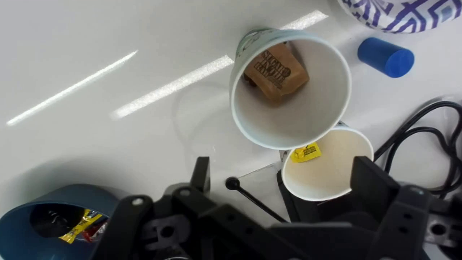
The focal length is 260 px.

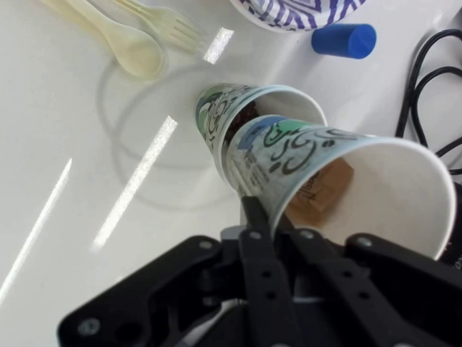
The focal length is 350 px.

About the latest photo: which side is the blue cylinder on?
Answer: Right.
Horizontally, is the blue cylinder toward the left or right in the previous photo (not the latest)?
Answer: Right.
